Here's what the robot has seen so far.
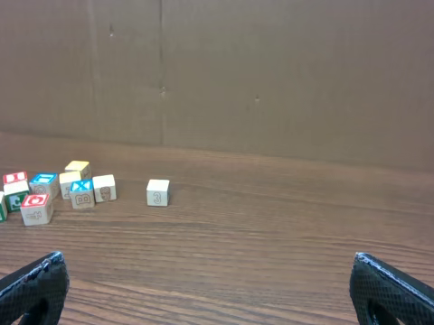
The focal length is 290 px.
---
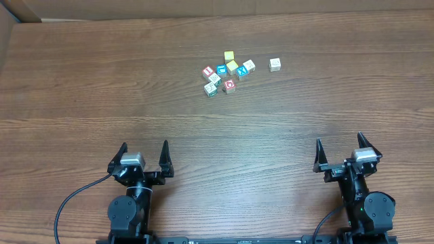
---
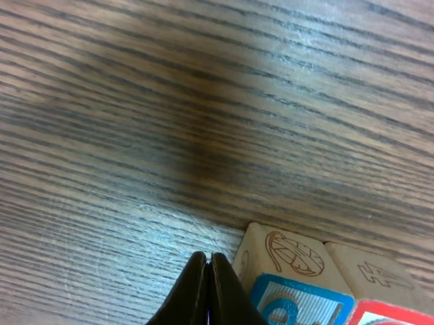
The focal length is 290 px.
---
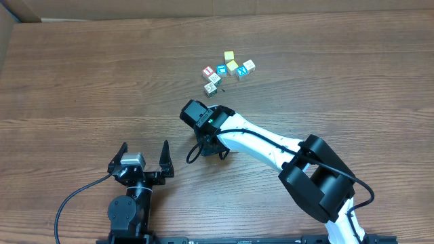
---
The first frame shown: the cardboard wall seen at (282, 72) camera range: 22 inches
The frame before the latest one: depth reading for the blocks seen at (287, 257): 4 inches
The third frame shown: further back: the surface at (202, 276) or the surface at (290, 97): the surface at (290, 97)
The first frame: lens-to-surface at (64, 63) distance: 23 inches
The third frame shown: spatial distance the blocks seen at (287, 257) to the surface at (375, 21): 3 inches
